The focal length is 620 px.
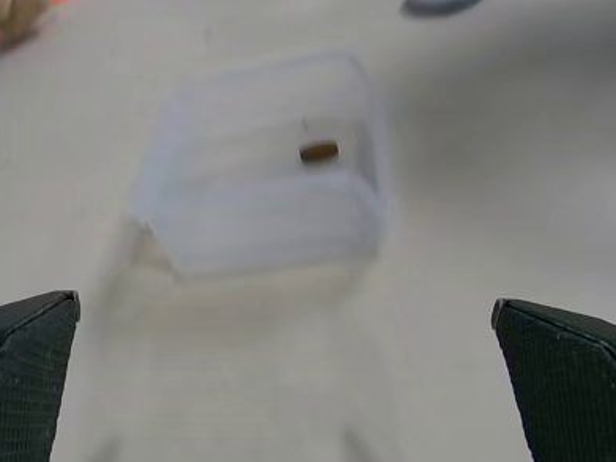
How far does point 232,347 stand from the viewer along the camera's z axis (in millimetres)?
245

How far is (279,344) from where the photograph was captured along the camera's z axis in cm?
24.1

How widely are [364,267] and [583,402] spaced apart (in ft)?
0.603

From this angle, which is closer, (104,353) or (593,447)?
(593,447)

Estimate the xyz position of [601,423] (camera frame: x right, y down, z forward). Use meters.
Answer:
(0.035, 0.023, 0.077)

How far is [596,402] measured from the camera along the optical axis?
0.078 metres

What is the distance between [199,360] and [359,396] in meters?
0.068

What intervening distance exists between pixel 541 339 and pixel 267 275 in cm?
18.7

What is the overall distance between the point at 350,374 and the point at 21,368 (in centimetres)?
16.1

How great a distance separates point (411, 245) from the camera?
267mm

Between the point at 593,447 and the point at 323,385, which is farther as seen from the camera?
the point at 323,385

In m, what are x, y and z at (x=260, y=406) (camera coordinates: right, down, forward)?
(-0.017, 0.063, 0.220)

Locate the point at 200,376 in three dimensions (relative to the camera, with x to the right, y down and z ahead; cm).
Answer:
(-4.2, 5.6, 23.6)

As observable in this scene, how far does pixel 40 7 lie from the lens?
583mm

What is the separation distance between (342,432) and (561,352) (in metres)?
0.130

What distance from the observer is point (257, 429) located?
21.2 cm

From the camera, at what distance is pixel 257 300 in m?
0.263

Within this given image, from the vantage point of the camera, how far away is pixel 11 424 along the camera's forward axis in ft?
0.229

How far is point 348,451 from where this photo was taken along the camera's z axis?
19.8 centimetres

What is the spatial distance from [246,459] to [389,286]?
0.296 feet
